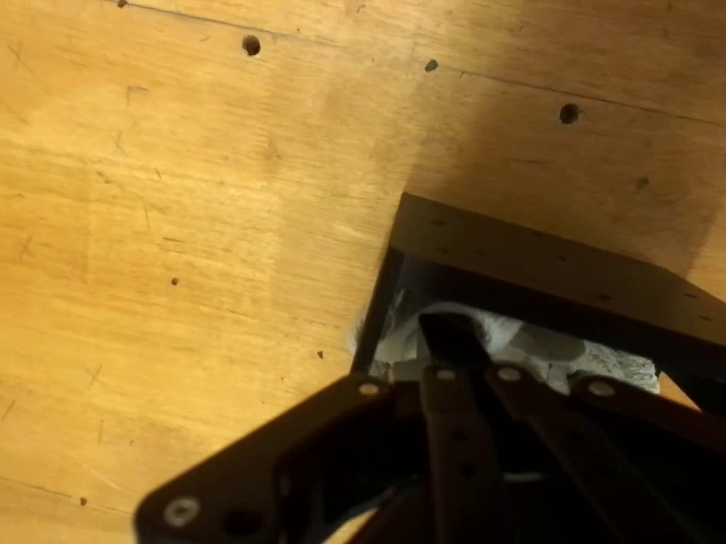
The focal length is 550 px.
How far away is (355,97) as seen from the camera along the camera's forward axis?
27.7 centimetres

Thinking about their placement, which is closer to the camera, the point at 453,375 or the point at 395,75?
the point at 453,375

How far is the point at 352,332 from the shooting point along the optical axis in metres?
0.310

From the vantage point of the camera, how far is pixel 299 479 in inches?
3.82

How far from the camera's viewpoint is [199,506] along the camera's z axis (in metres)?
0.085

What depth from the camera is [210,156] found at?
0.961 feet

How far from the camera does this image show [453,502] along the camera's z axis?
0.080 meters

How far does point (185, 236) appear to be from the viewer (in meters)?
0.306

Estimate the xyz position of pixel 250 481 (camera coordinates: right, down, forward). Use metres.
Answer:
(-0.019, 0.035, 0.091)

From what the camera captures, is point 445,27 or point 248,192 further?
point 248,192

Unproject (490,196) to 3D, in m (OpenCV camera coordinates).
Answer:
(0.064, -0.038, 0.282)

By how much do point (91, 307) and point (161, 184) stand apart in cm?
8.9

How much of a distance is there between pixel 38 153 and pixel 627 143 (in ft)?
1.010

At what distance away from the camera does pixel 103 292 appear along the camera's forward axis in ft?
1.050

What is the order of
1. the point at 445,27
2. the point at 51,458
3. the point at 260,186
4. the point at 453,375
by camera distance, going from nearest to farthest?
the point at 453,375 → the point at 445,27 → the point at 260,186 → the point at 51,458

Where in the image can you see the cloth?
(516,338)

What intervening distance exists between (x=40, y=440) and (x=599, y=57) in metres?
0.390

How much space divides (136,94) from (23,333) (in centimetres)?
16.4
